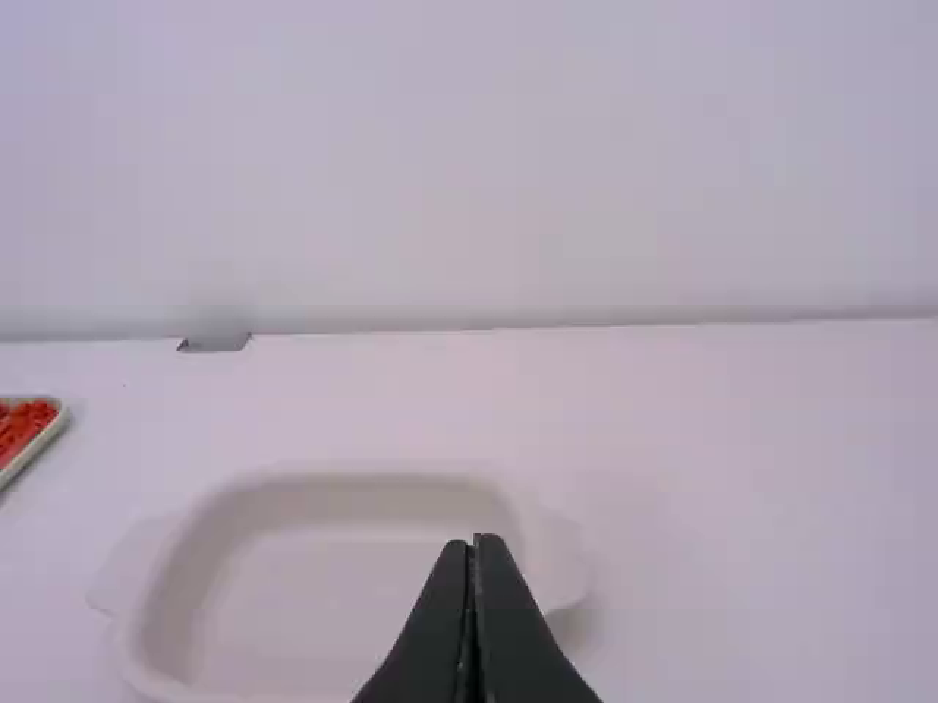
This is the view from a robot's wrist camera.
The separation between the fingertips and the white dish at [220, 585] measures 282 mm.
